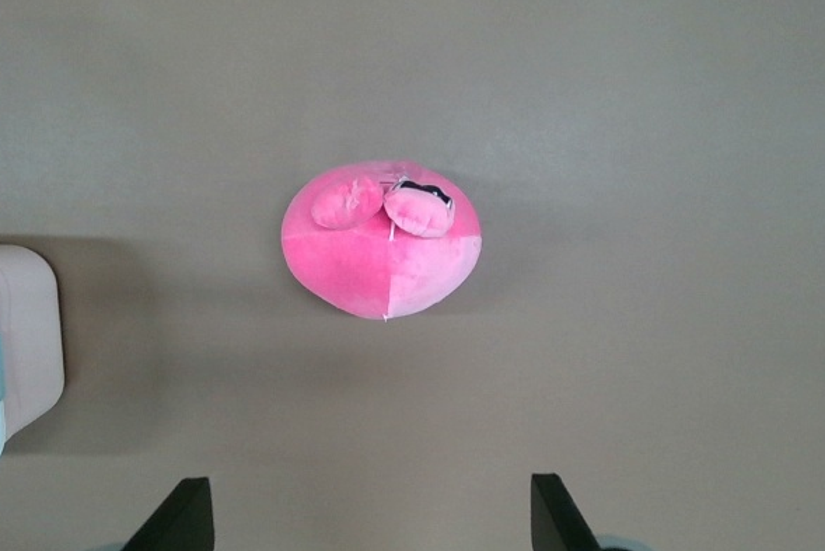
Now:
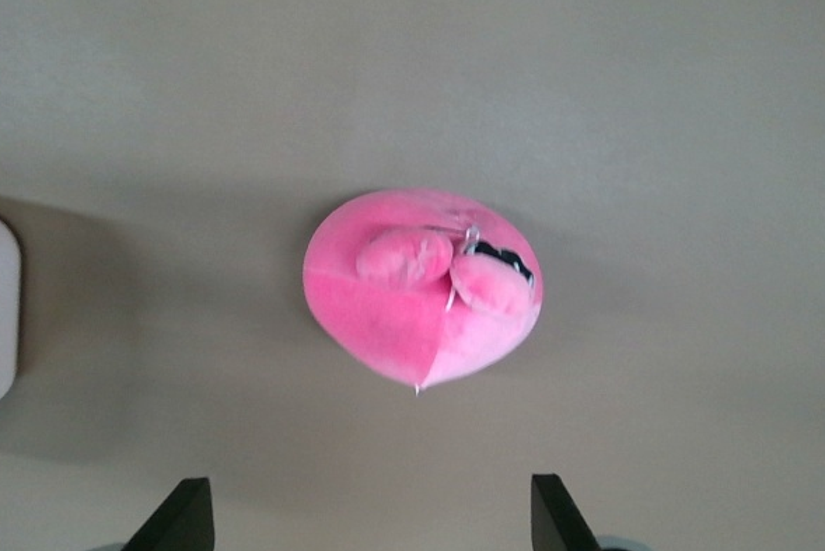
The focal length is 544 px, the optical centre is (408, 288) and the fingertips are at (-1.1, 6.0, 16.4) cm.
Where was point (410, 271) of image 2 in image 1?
[348, 204]
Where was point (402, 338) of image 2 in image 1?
[362, 272]
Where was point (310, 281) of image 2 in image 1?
[287, 246]
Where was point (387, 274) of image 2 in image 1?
[333, 213]
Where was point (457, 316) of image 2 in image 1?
[400, 243]
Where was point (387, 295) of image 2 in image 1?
[342, 237]
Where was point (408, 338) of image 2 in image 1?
[366, 271]
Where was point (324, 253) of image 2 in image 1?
[293, 220]
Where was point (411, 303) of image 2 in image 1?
[361, 240]
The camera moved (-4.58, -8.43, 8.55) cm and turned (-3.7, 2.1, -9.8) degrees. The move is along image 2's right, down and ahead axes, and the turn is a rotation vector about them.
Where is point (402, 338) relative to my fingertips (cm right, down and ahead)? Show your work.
Match in image 1: (362, 272)
Lens distortion: small
With the camera's turn undone = (362, 272) rotated by (3.7, -2.1, 9.8) degrees = (348, 227)
Disparity in y = 227 − 338 = -111 px
Pixels from centre = 227 − 288 = -61 px
Depth = (focal length × move down − pixels from centre × move ahead) ÷ disparity = (544 × (-8.43) − (-61) × 8.55) ÷ (-111) = (-4585.92 − (-521.55)) ÷ (-111) = -4064.37 ÷ (-111) = 36.6 cm
Right of the camera = (x − centre x) × depth ÷ focal length = (402 − 408) × 36.6 ÷ 544 = -0.4 cm
Down from the camera = (y − centre y) × depth ÷ focal length = (338 − 288) × 36.6 ÷ 544 = 3.4 cm
From the fingertips = (right, down, depth) − fingertips = (-0.4, 3.4, 36.6) − (-1.1, 6.0, 16.4) = (0.7, -2.6, 20.2) cm
Between the fingers? no
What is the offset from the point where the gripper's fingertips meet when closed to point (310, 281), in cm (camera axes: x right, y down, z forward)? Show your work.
Match in image 1: (287, 246)
Lens distortion: small
With the camera's turn undone = (287, 246) rotated by (3.7, -2.1, 9.8) degrees = (277, 188)
Disparity in y = 188 − 281 = -93 px
Pixels from centre = 188 − 288 = -100 px
Depth = (focal length × move down − pixels from centre × move ahead) ÷ disparity = (544 × (-8.43) − (-100) × 8.55) ÷ (-93) = (-4585.92 − (-855)) ÷ (-93) = -3730.92 ÷ (-93) = 40.1 cm
Right of the camera = (x − centre x) × depth ÷ focal length = (310 − 408) × 40.1 ÷ 544 = -7.2 cm
Down from the camera = (y − centre y) × depth ÷ focal length = (281 − 288) × 40.1 ÷ 544 = -0.5 cm
From the fingertips = (right, down, depth) − fingertips = (-7.2, -0.5, 40.1) − (-1.1, 6.0, 16.4) = (-6.1, -6.5, 23.7) cm
Between the fingers? no
